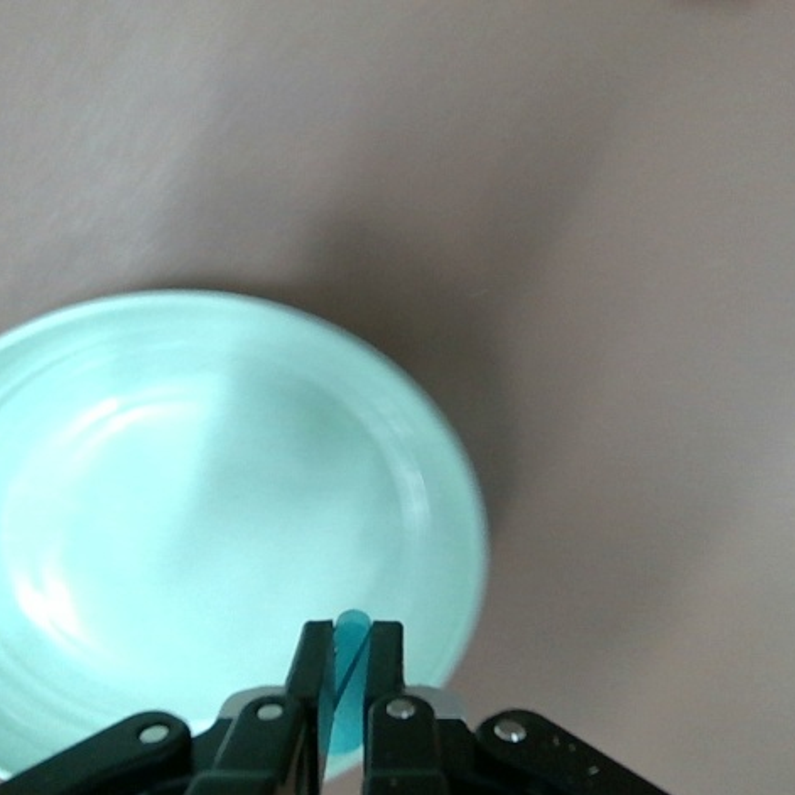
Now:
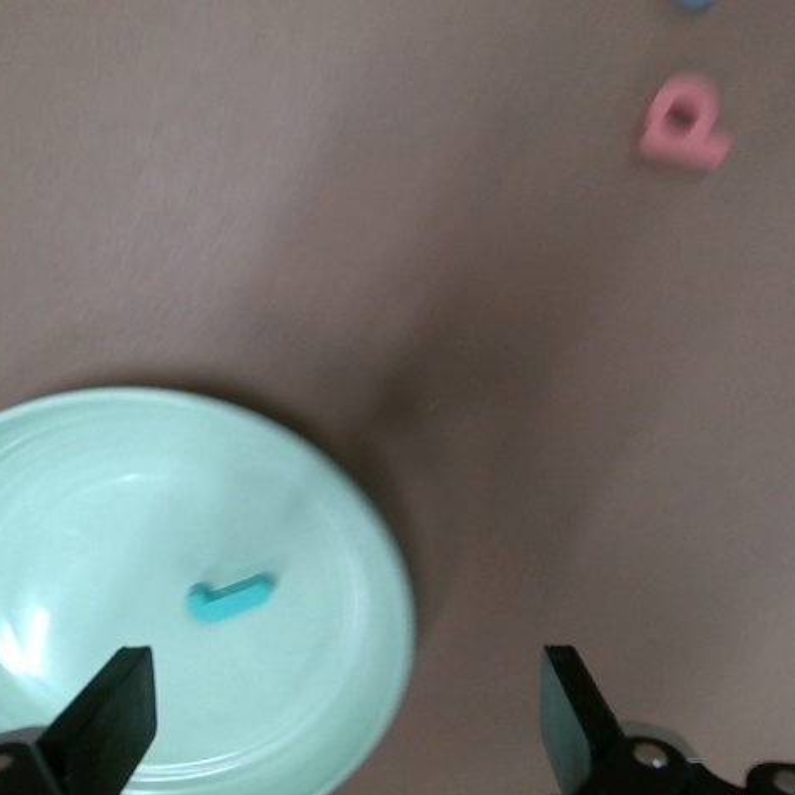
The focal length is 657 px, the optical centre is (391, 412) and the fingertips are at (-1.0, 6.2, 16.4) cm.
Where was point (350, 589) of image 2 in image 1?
[408, 505]
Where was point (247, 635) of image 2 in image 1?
[303, 568]
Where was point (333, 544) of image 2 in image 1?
[387, 454]
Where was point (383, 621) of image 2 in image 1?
[449, 535]
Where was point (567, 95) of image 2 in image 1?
out of view
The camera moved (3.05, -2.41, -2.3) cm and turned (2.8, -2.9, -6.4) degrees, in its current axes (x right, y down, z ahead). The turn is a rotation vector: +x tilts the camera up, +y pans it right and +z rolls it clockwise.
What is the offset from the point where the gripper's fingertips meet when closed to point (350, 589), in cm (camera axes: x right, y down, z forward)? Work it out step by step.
Same point in image 1: (408, 505)
Lens distortion: small
Without the rotation = (408, 505) rotated by (-2.8, 2.9, 6.4) degrees = (429, 541)
Shift in x = 429 - 350 = 79 px
Pixels from centre = 429 - 391 = 38 px
Depth = (focal length * move right - pixels from centre * move ahead) / shift = (657 * 3.05 - 38 * (-2.3)) / 79 = (2003.85 - (-87.4)) / 79 = 2091.25 / 79 = 26.5 cm
Right of the camera = (x - centre x) * depth / focal length = (350 - 391) * 26.5 / 657 = -1.7 cm
Down from the camera = (y - centre y) * depth / focal length = (589 - 412) * 26.5 / 657 = 7.1 cm
Offset = (right, down, depth) - fingertips = (-1.7, 7.1, 26.5) - (-1.0, 6.2, 16.4) = (-0.7, 0.9, 10.1) cm
Is that point where the fingertips would close? no
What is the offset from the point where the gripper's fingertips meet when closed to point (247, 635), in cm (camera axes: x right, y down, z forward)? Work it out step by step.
Same point in image 1: (303, 568)
Lens distortion: small
Without the rotation = (303, 568) rotated by (-2.8, 2.9, 6.4) degrees = (317, 592)
Shift in x = 317 - 247 = 70 px
Pixels from centre = 317 - 391 = -74 px
Depth = (focal length * move right - pixels from centre * move ahead) / shift = (657 * 3.05 - (-74) * (-2.3)) / 70 = (2003.85 - 170.2) / 70 = 1833.65 / 70 = 26.2 cm
Right of the camera = (x - centre x) * depth / focal length = (247 - 391) * 26.2 / 657 = -5.7 cm
Down from the camera = (y - centre y) * depth / focal length = (635 - 412) * 26.2 / 657 = 8.9 cm
Offset = (right, down, depth) - fingertips = (-5.7, 8.9, 26.2) - (-1.0, 6.2, 16.4) = (-4.7, 2.7, 9.8) cm
Is that point where the fingertips would close? no
